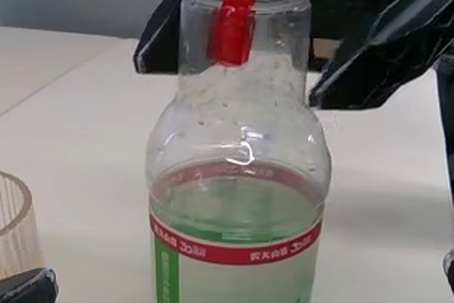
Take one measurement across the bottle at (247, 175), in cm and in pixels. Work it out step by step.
True size ≈ 5.8 cm
Endpoints: (147, 175), (329, 175)
Size in pixels = 329 - 147 = 182 px
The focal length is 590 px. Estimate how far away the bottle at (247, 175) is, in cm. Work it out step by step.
Depth = focal length · true size / size in pixels = 590 · 5.8 / 182 = 18.8 cm
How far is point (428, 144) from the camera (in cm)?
48.5
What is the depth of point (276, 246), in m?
0.19
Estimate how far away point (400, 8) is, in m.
0.18
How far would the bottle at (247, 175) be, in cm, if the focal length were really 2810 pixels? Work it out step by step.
Depth = focal length · true size / size in pixels = 2810 · 5.8 / 182 = 89.5 cm
